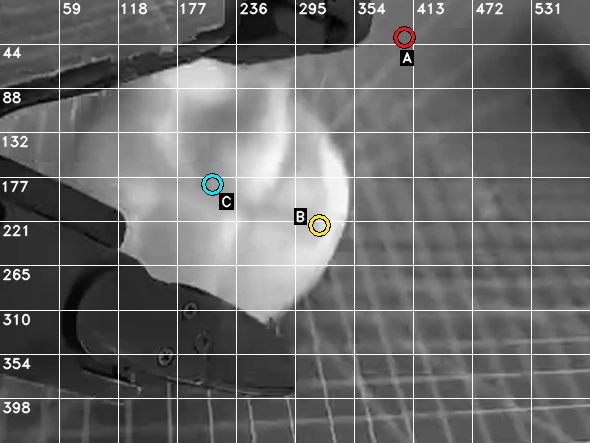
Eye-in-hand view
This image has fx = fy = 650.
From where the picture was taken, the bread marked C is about 5.2 inches away.
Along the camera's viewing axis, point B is 5.5 inches out.
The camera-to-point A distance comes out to 10.9 inches.
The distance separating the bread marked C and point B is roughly 1.0 inches.
